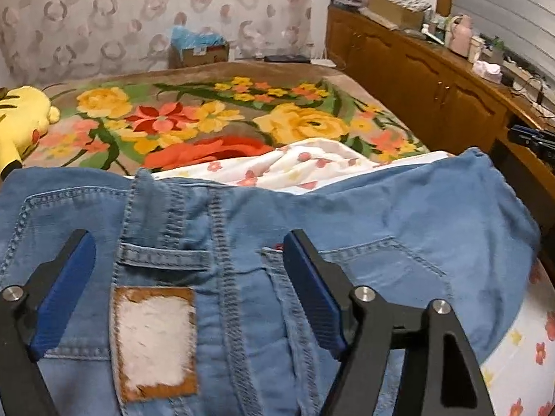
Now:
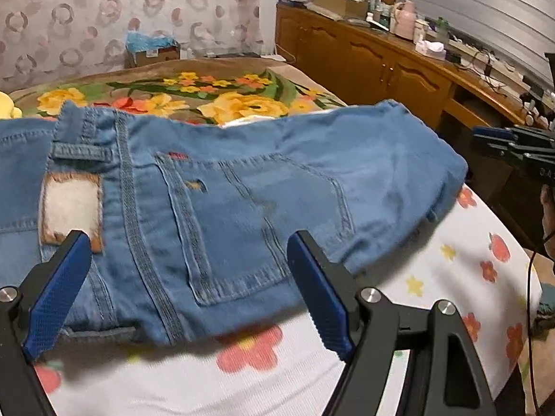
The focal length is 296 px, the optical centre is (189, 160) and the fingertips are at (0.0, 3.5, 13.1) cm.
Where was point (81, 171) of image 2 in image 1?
[165, 285]
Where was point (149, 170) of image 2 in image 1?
[256, 279]
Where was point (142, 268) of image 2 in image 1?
[249, 413]
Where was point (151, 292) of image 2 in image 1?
out of view
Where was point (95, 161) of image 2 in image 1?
[186, 271]
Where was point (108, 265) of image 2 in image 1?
[205, 408]
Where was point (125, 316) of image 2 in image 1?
out of view
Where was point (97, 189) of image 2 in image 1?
[189, 309]
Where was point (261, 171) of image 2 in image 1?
[375, 265]
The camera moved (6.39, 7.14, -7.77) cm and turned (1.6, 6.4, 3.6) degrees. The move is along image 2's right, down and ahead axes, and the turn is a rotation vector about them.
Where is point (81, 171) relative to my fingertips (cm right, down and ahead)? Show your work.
In image 1: (165, 285)
Lens distortion: small
Corrected for the turn = (165, 285) rotated by (-1.6, -6.4, -3.6) degrees = (139, 299)
Shift in y = 299 - 171 = 128 px
Pixels from centre = 299 - 160 = 139 px
Depth = (focal length · move down - pixels from centre · move ahead) / shift = (296 · 7.14 - 139 · (-7.77)) / 128 = (2113.44 - (-1080.03)) / 128 = 3193.47 / 128 = 24.9 cm
Right of the camera ≈ -9.5 cm
Down from the camera ≈ 1.0 cm
Offset = (right, down, depth) - fingertips = (-9.5, 1.0, 24.9) - (0.0, 3.5, 13.1) = (-9.5, -2.5, 11.8) cm
Between the fingers? no
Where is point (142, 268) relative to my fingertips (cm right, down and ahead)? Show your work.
In image 1: (249, 413)
Lens distortion: too large to triangulate
Estimated depth ≈ 19.8 cm
Right of the camera ≈ -3.3 cm
Down from the camera ≈ 7.6 cm
Offset = (right, down, depth) - fingertips = (-3.3, 7.6, 19.8) - (0.0, 3.5, 13.1) = (-3.3, 4.1, 6.7) cm
Between the fingers? no
